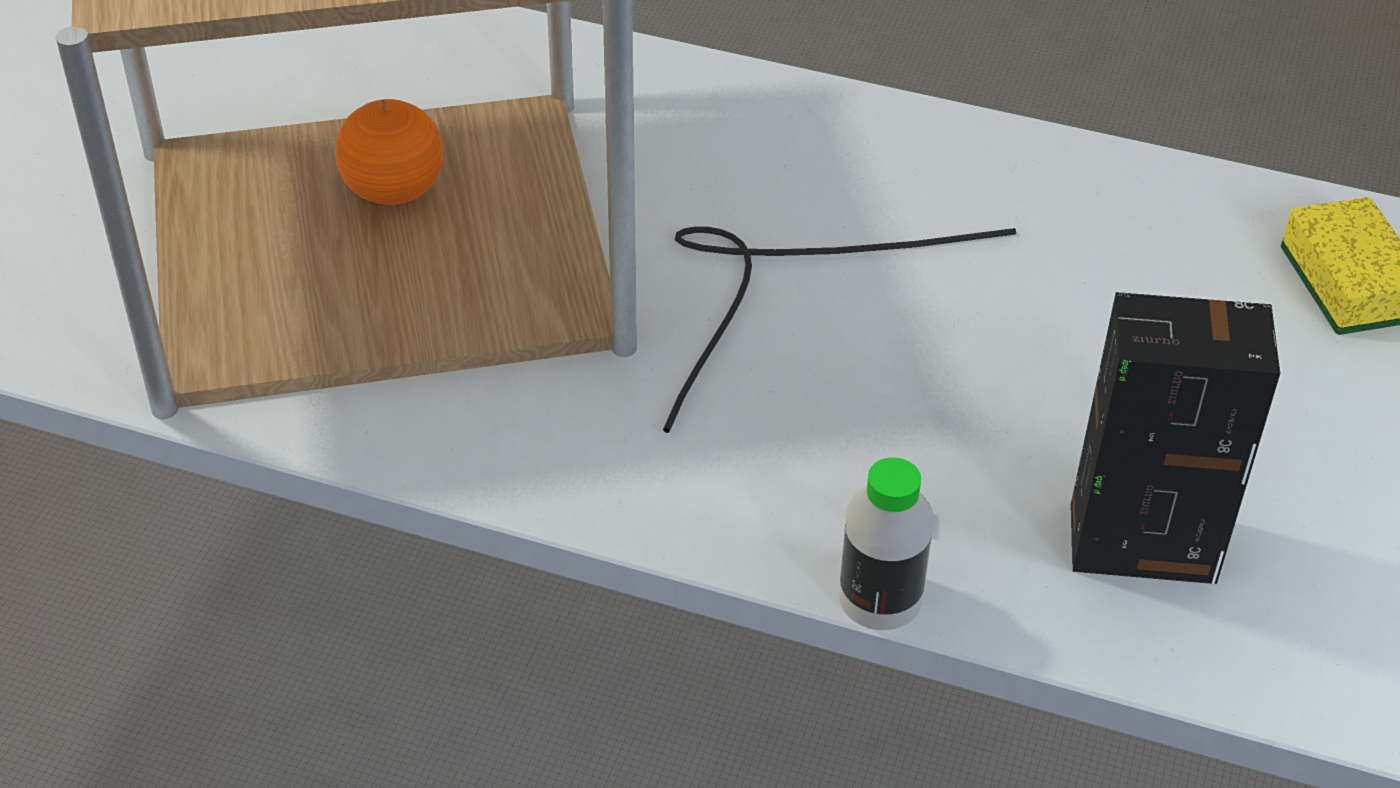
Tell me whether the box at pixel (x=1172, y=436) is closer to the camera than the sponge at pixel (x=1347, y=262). Yes
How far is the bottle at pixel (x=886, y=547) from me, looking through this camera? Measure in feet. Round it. 4 feet, roughly.
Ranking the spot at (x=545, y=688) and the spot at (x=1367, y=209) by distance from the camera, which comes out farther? The spot at (x=545, y=688).
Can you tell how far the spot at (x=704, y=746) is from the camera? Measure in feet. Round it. I'd say 7 feet.
